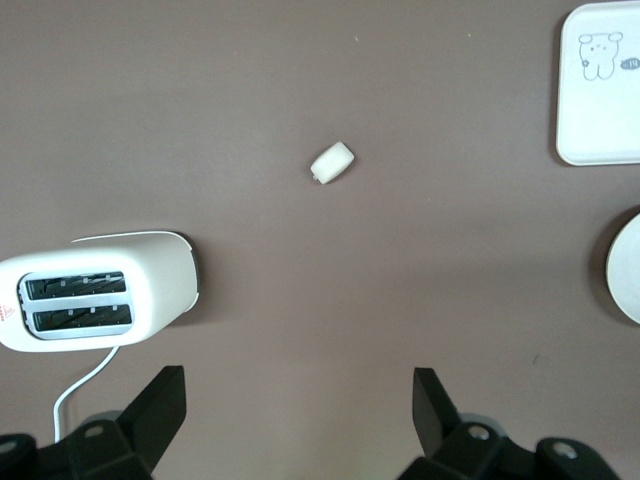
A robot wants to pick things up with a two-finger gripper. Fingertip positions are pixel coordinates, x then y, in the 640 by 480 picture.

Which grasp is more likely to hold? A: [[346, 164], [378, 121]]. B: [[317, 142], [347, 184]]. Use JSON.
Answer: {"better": "B", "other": "finger_hits_object"}

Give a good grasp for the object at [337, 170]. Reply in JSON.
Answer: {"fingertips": [[319, 150], [344, 178]]}

